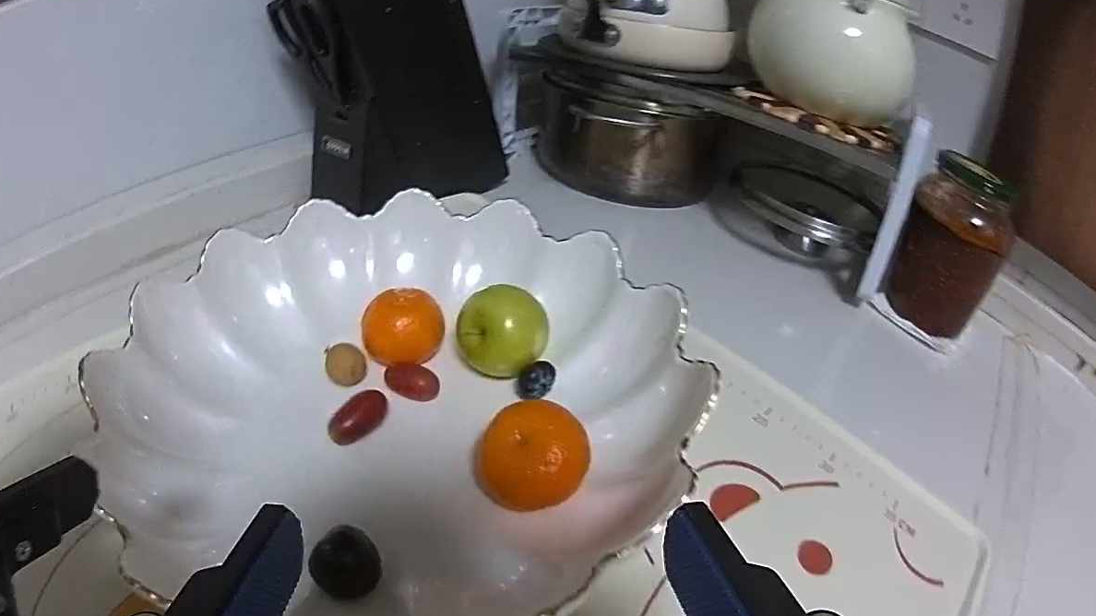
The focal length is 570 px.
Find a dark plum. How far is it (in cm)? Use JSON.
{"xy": [345, 561], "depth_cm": 19.9}
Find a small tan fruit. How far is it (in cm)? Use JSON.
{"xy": [345, 363], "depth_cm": 29.9}
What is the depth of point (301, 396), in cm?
29.6
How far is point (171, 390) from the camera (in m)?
0.261
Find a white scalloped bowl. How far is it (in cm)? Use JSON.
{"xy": [216, 384], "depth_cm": 28.6}
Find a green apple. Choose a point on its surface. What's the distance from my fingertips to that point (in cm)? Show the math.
Where the fingertips would meet: pixel (486, 512), depth ~ 12.9 cm
Green apple: pixel (502, 331), depth ~ 28.7 cm
Ahead = object depth - fingertip depth = 28.7 - 12.9 = 15.8 cm
Right of the fingertips ~ 0.9 cm
Down from the fingertips ~ -4.9 cm
Distance = sqrt(ahead**2 + right**2 + down**2) = sqrt(15.8**2 + 0.9**2 + (-4.9)**2) = 16.6 cm
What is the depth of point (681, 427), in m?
0.219
